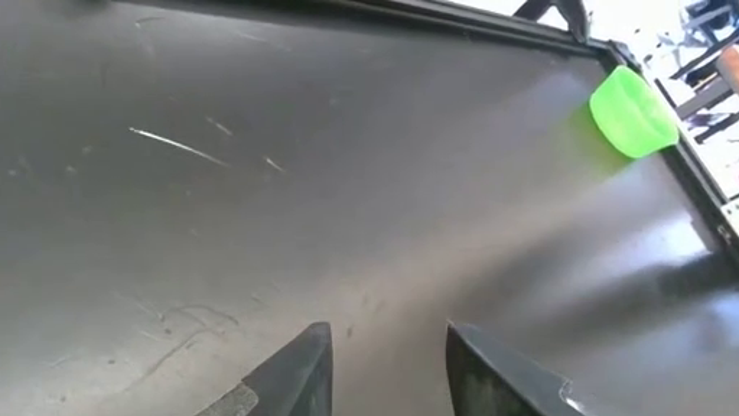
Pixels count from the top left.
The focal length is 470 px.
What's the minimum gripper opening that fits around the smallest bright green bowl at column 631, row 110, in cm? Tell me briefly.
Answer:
9.3 cm or so.
